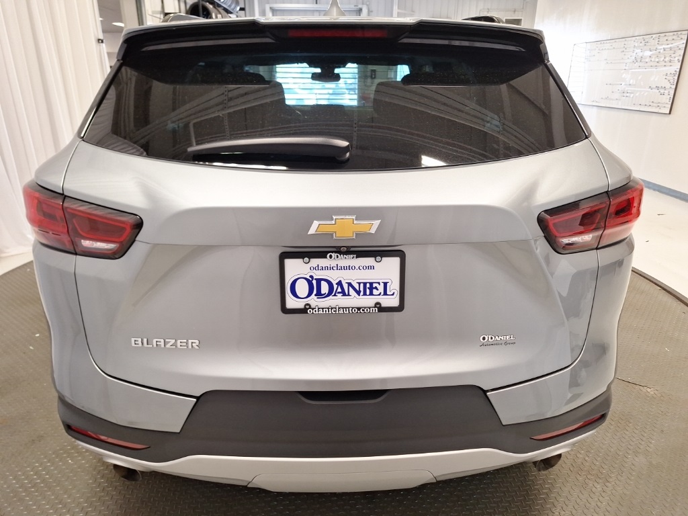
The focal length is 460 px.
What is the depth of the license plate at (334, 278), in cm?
113.5
